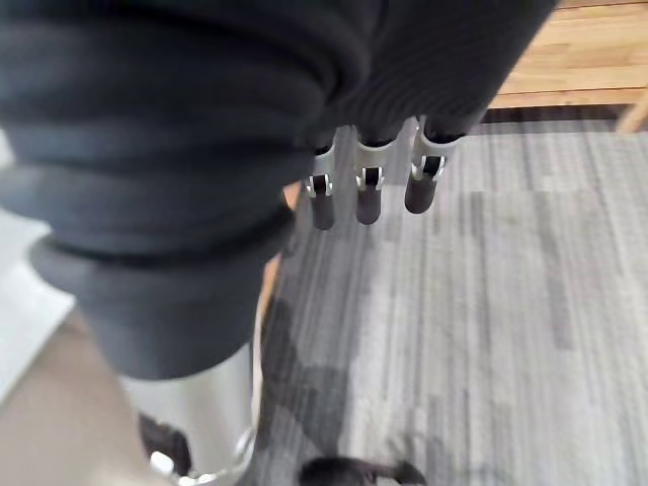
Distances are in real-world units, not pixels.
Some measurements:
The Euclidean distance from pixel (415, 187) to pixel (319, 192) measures fifty millimetres.
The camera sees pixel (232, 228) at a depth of seventy-one millimetres.
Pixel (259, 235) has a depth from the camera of seventy-six millimetres.
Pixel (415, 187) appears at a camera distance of one hundred sixty-six millimetres.
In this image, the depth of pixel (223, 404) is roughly one hundred four millimetres.
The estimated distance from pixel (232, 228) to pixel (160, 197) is sixteen millimetres.
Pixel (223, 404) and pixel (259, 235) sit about sixty-two millimetres from each other.
